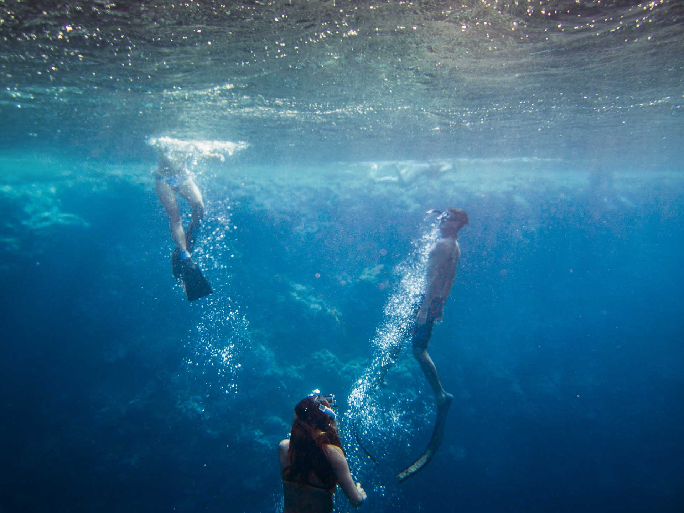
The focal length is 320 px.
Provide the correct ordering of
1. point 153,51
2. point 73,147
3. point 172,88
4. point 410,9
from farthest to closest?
point 73,147 > point 172,88 > point 153,51 > point 410,9

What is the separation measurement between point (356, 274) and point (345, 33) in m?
11.0

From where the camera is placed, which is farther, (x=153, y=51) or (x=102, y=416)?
(x=102, y=416)

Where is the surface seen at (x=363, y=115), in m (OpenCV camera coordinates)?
(0.73, -5.09, 11.44)

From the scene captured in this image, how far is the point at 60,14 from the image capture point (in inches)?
182

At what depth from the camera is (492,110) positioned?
1108 cm

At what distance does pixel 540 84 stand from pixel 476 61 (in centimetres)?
280

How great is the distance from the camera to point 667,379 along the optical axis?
17018 millimetres

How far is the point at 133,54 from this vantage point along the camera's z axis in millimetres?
6159

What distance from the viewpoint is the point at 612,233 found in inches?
897

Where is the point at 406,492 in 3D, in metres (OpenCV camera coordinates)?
(2.17, 8.06, 10.90)

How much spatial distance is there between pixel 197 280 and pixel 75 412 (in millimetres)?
8898

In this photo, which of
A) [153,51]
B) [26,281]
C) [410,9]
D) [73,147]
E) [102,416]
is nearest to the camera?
[410,9]

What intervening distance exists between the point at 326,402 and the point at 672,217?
38.4 metres

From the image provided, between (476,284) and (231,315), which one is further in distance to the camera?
(476,284)

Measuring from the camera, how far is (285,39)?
228 inches

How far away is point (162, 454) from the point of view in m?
9.85

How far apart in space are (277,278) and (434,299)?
970 cm

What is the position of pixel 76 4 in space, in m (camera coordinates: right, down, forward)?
(-3.86, -3.65, 4.36)

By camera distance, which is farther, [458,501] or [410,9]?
[458,501]

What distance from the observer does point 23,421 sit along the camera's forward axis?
10294 millimetres

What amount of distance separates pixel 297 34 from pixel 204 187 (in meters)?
14.0

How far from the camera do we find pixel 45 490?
9.10m
